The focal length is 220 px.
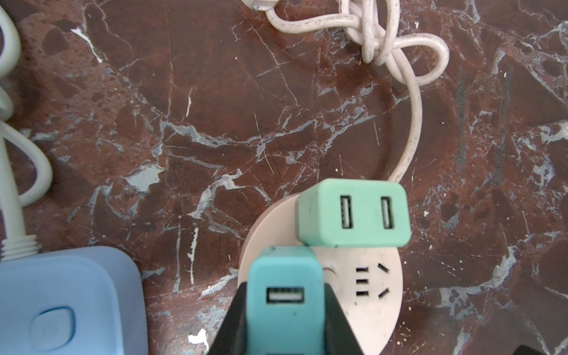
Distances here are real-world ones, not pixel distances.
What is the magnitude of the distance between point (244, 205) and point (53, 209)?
0.111 m

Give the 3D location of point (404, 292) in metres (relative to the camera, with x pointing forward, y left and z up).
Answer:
(0.169, -0.092, -0.081)

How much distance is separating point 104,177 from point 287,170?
4.59 inches

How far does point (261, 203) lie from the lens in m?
0.158

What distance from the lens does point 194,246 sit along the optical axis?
0.148 metres

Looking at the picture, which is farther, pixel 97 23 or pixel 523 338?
pixel 523 338

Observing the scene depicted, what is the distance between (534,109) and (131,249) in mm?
364

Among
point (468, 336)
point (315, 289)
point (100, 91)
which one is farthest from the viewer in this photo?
point (468, 336)

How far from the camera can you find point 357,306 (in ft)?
0.433

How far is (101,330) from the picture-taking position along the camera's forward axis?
10.9 cm

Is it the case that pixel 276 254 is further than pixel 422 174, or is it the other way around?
pixel 422 174

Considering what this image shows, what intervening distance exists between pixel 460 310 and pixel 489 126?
15.3 centimetres

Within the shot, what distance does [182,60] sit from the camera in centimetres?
15.8

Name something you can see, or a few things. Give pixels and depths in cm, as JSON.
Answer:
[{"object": "round pink power strip", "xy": [369, 303], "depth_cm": 13.3}, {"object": "teal plug", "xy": [285, 303], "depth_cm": 7.4}]

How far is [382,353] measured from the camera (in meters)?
0.161

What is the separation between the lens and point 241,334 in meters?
0.070

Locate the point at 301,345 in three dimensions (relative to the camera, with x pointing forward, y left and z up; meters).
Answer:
(0.068, -0.005, -0.047)

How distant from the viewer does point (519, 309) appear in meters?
0.184
